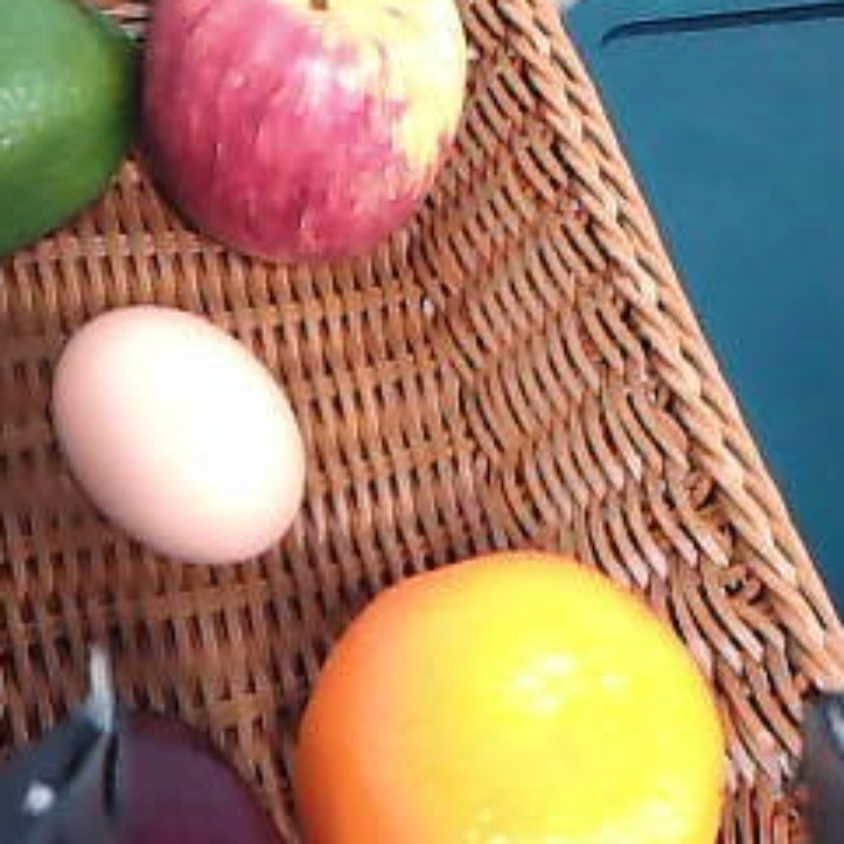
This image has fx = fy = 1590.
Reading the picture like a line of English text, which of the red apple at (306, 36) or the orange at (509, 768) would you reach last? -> the orange
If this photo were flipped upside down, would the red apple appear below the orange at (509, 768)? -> yes
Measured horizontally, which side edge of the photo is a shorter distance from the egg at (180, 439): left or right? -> left
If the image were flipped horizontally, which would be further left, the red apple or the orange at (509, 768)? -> the orange
